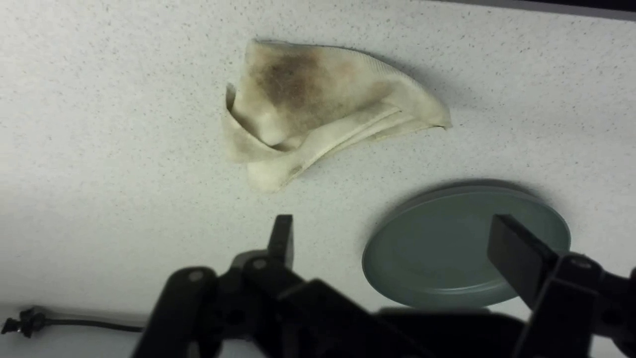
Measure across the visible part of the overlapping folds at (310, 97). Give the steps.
Physical span ≈ 16.9 cm
Opposite edges: (223, 130), (394, 67)
Apparent span = √((394 − 223)² + (130 − 67)²) = 182 px
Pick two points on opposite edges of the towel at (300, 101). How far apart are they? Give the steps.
Physical span ≈ 16.9 cm
Opposite edges: (223, 130), (394, 67)
Apparent span = √((394 − 223)² + (130 − 67)²) = 182 px
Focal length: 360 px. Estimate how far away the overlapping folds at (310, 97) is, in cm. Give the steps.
Depth = focal length × physical span / apparent span = 360 × 16.9 / 182 = 33.4 cm
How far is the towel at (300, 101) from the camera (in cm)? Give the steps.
Depth = focal length × physical span / apparent span = 360 × 16.9 / 182 = 33.4 cm
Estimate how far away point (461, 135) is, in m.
0.378
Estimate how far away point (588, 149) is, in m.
0.383
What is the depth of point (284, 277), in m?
0.108
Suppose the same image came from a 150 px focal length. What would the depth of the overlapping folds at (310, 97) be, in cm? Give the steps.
Depth = focal length × physical span / apparent span = 150 × 16.9 / 182 = 13.9 cm
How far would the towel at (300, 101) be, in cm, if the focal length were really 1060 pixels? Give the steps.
Depth = focal length × physical span / apparent span = 1060 × 16.9 / 182 = 98.4 cm
